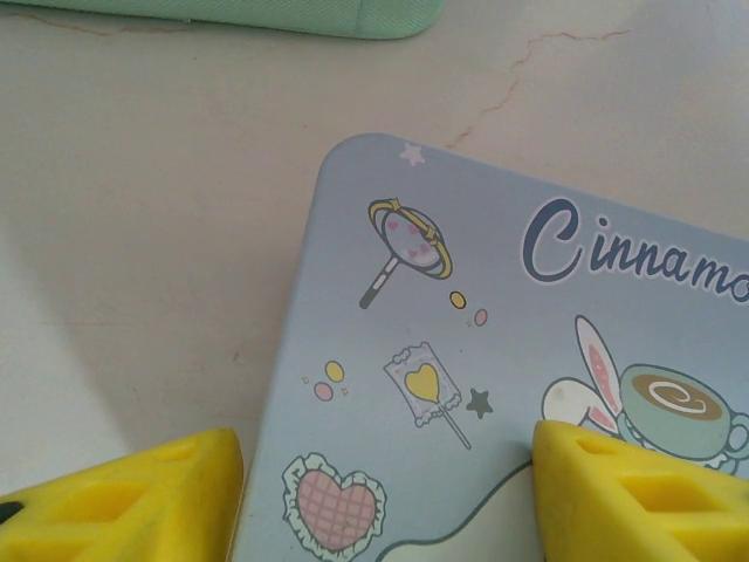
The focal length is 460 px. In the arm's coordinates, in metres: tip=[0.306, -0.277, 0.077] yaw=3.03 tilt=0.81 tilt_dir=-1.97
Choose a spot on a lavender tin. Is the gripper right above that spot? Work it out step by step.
Lavender tin: pixel (468, 351)
Going straight down, the gripper lands at: (382, 451)
Error right in the picture ≈ 0.017 m
Error up in the picture ≈ 0.020 m
Picture right, in the arm's axes = (cos(yaw), sin(yaw)) = (cos(3.03), sin(3.03)) = (-0.994, 0.111)
Picture up, in the arm's axes = (-sin(yaw), cos(yaw)) = (-0.111, -0.994)
Move = error right × picture right + error up × picture up = 0.017 × (-0.994, 0.111) + 0.020 × (-0.111, -0.994) = (-0.019, -0.018) m
New position = tip + move = (0.306, -0.277) + (-0.019, -0.018) = (0.287, -0.295) m
Distance to move = √((-0.019)² + (-0.018)²) = 0.026 m
Lined up (within 0.02 m)? 0.026 ≥ 0.02, so no
